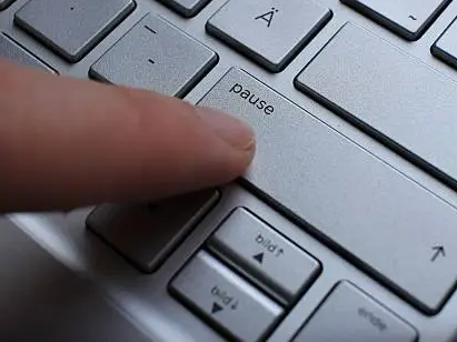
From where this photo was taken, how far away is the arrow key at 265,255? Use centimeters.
It's roughly 21.1 centimeters from the lens.
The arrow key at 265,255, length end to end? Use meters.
Maybe 0.017 meters.
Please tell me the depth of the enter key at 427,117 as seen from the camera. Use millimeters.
Somewhere near 223 millimeters.
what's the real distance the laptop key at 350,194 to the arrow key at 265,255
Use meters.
About 0.018 meters, straight-line.
